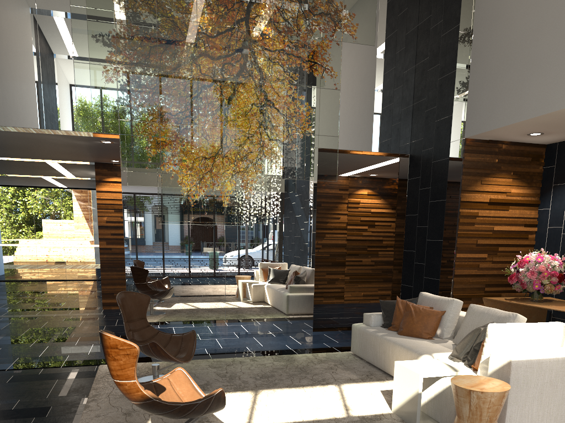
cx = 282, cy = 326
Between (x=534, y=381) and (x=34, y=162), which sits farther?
(x=34, y=162)

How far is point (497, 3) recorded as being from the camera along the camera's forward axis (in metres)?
5.55

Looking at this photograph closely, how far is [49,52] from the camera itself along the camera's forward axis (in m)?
5.95

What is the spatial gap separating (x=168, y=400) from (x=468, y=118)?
528cm

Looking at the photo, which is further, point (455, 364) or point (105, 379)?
point (105, 379)

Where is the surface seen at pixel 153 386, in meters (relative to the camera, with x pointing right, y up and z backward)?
(-0.92, -0.43, -3.39)

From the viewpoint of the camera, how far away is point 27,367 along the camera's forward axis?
5.39 meters

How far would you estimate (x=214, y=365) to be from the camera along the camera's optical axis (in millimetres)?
5546

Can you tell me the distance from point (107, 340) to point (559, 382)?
320 cm

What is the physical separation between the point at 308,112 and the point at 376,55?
1971mm

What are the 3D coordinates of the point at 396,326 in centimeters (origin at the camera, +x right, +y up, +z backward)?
(133, -2, -553)

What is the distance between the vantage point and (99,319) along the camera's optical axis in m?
8.41

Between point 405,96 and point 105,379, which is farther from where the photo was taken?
point 405,96

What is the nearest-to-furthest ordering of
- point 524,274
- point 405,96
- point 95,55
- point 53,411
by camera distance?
point 53,411, point 95,55, point 524,274, point 405,96

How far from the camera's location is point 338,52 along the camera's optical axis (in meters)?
6.00

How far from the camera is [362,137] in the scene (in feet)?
23.7

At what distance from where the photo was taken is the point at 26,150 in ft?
25.2

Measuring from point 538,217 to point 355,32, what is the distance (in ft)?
11.6

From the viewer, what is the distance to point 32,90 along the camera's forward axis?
19.6 ft

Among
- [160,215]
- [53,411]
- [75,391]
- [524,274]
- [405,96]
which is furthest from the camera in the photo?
[405,96]

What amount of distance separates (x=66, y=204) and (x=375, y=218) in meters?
9.56

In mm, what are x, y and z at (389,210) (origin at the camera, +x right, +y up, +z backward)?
(2416, 2592, -10710)

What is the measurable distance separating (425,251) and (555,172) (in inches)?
77.0
